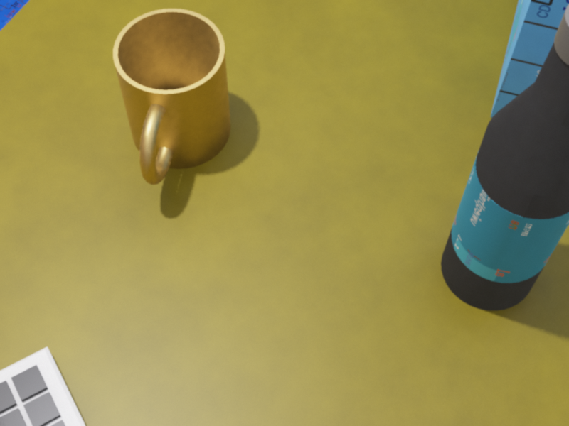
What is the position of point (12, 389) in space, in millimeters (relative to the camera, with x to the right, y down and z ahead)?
(-158, 103, 510)

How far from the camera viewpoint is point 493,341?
542 mm

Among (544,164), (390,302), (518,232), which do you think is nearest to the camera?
(544,164)

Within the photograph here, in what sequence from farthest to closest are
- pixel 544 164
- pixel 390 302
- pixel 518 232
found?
pixel 390 302 > pixel 518 232 > pixel 544 164

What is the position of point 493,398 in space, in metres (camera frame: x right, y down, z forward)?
(0.124, 0.111, 0.523)

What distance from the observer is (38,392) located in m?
0.506

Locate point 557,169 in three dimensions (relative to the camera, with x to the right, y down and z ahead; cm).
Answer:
(13.2, -2.1, 42.3)

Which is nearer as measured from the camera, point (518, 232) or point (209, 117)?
point (518, 232)

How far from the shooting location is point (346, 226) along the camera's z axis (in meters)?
0.583

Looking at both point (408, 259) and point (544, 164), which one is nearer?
point (544, 164)

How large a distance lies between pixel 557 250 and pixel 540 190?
0.512 ft

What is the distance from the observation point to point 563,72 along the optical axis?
38.3 centimetres

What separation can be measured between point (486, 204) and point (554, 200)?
0.131 ft

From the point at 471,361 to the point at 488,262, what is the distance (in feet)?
0.230

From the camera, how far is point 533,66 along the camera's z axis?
1.879ft

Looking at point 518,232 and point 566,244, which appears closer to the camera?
point 518,232

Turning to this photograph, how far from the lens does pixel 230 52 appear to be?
0.658 m

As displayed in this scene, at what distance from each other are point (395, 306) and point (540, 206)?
0.461 feet

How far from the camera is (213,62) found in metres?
0.592

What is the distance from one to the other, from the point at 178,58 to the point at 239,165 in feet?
0.279

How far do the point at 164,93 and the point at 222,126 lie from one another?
70mm

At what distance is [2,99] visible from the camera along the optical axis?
634 millimetres

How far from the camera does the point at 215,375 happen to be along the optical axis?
1.737 feet
